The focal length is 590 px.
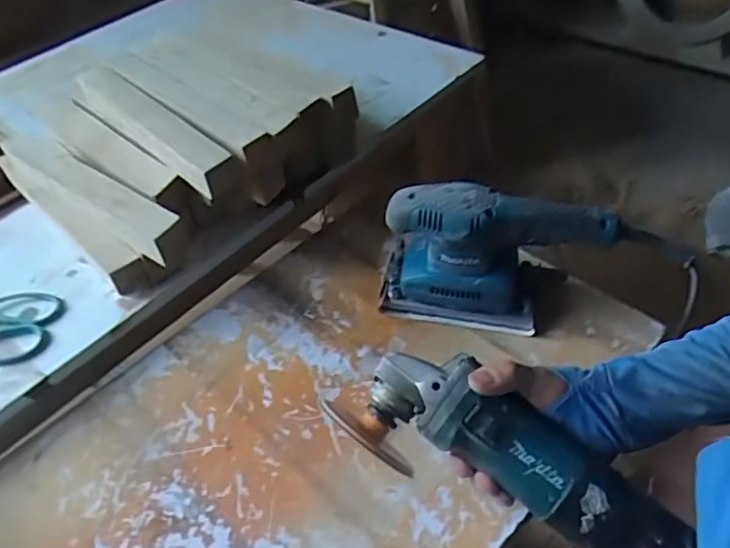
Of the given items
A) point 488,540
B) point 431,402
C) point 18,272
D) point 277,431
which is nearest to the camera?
point 431,402

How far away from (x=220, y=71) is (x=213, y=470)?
54.1 centimetres

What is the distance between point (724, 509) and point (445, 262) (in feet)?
1.169

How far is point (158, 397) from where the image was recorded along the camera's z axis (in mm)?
668

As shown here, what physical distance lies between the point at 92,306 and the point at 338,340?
30.8 centimetres

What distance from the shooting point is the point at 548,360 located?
67.4 centimetres

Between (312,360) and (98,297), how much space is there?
28.6 cm

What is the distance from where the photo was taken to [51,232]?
2.630ft

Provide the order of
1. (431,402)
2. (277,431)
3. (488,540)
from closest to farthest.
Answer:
(431,402), (488,540), (277,431)

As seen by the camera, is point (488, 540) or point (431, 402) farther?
point (488, 540)

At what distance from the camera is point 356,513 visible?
0.566 metres

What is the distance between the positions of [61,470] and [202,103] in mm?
478

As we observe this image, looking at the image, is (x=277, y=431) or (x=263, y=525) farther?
(x=277, y=431)

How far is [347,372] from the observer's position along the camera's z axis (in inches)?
26.56

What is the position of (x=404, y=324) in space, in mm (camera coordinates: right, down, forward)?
(48, 61, 713)

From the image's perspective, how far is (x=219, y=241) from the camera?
0.776 metres

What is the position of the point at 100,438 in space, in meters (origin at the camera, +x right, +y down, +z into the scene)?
(-0.285, 0.177, 0.640)

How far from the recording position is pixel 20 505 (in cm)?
59.6

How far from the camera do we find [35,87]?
0.998 meters

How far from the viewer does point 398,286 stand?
714 millimetres

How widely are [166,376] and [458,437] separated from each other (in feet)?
1.259

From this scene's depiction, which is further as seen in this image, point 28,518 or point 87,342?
point 87,342

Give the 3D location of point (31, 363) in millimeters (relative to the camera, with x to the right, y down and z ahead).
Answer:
(-369, 99, 658)
